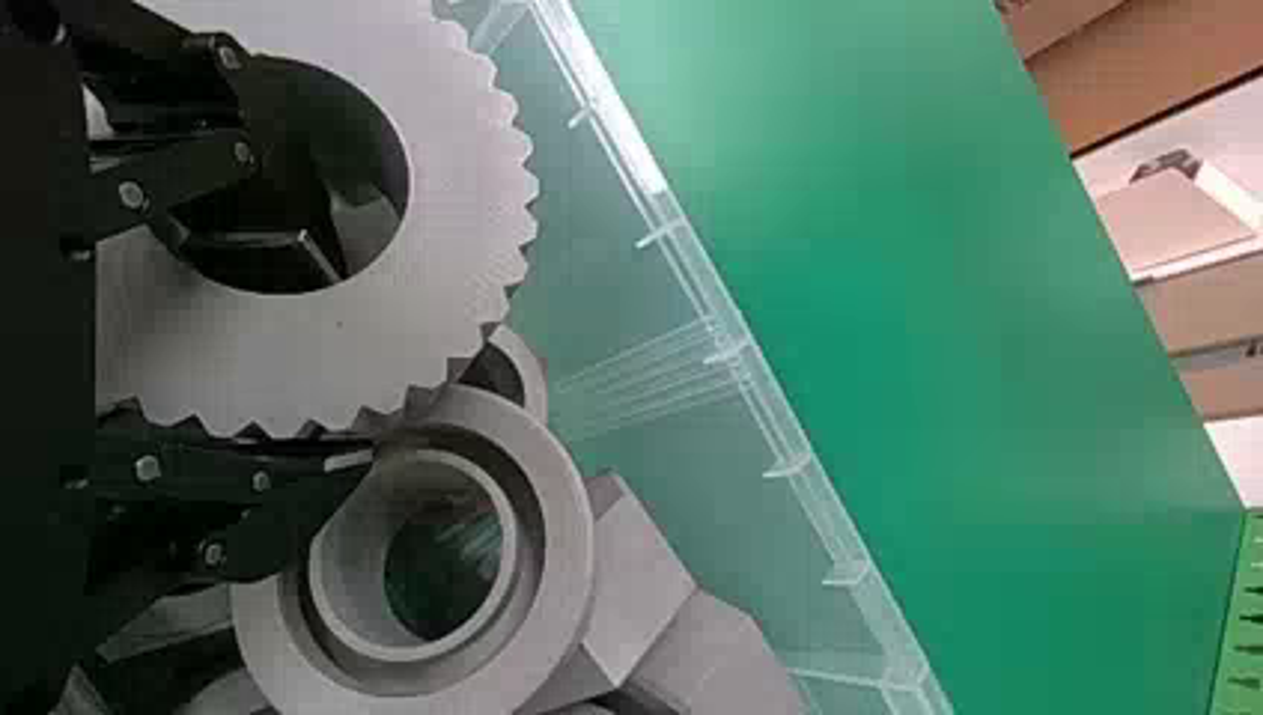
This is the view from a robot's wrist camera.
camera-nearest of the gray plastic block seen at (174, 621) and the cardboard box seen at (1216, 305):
The gray plastic block.
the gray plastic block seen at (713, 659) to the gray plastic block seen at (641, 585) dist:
42mm.
